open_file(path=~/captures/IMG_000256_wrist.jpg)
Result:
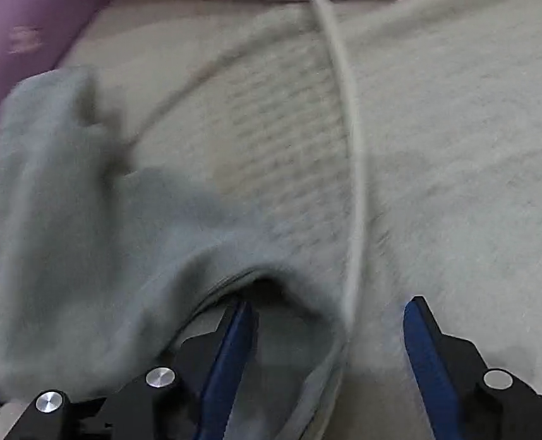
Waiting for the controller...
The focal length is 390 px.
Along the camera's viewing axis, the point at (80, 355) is 14 cm out.
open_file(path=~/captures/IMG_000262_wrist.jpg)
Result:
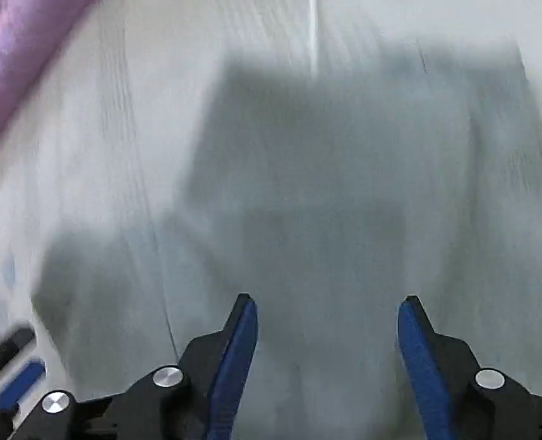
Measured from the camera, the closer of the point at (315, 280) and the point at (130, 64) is the point at (315, 280).
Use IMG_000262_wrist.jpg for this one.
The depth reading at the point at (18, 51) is 49 cm.
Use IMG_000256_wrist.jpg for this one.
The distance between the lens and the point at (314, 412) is 12 cm.
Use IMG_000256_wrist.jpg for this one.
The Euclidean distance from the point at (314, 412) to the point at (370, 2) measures 17 cm.
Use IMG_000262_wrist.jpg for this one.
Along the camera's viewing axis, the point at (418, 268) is 20 cm out.
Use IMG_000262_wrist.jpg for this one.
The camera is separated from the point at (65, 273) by 41 cm.
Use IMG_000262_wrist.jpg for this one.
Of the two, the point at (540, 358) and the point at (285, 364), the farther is the point at (285, 364).
